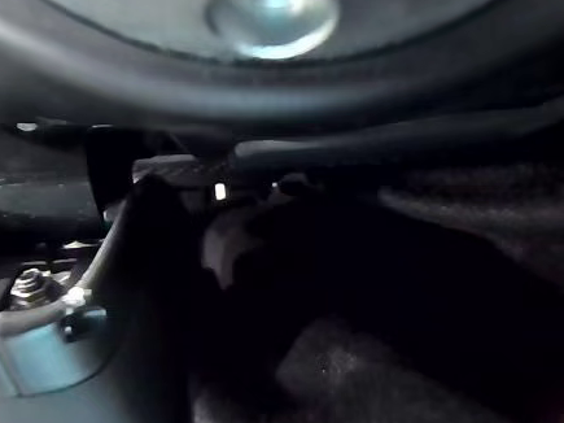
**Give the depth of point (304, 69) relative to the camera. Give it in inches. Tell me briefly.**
The z-distance from the camera to point (304, 69) is 2.3 inches.

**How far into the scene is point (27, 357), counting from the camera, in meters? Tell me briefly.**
From the viewpoint of this photo, point (27, 357) is 0.056 meters away.

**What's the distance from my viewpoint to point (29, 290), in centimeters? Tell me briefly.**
Point (29, 290) appears at a camera distance of 6.0 centimeters.

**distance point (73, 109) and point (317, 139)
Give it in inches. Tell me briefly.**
The direct distance between point (73, 109) and point (317, 139) works out to 1.5 inches.

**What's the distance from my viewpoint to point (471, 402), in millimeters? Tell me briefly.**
The z-distance from the camera to point (471, 402) is 64 millimeters.

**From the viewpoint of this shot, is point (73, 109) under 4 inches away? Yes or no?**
Yes.

